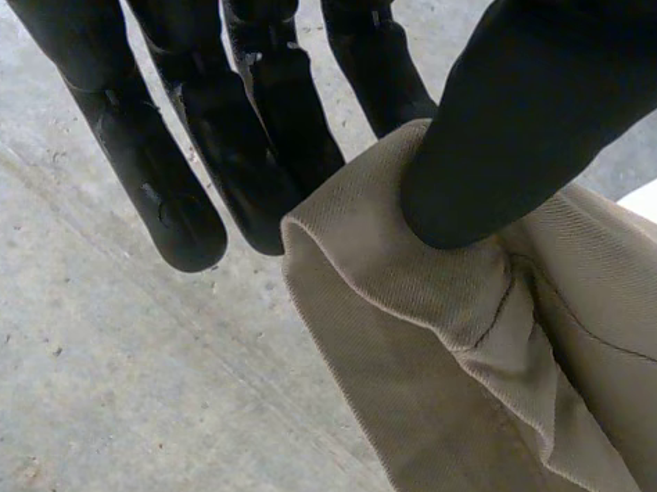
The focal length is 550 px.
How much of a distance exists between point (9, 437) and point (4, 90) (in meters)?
0.46

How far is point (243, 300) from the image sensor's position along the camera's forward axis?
2.461 ft

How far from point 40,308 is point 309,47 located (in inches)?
22.77

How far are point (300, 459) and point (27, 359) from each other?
0.36m

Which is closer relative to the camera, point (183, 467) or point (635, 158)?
point (183, 467)

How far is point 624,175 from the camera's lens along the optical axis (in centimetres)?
101.8

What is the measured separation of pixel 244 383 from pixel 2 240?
14.13 inches

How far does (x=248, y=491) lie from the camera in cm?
67.1

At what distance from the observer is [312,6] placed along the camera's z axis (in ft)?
3.12

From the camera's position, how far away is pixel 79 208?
0.73 m

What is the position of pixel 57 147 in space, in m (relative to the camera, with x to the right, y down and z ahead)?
(-0.372, -0.135, 0.752)

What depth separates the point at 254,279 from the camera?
76.4cm

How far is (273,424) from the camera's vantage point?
2.316ft

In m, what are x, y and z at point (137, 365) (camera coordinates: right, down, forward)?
(-0.241, 0.151, 0.687)

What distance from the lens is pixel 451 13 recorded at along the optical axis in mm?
1031

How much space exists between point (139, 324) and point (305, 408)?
0.800 feet

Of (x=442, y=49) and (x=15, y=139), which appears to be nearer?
(x=15, y=139)

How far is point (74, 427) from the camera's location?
64.4cm

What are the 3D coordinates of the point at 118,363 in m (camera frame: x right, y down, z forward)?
(-0.264, 0.149, 0.681)

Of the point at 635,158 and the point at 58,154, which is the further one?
the point at 635,158

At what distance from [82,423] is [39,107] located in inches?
17.15
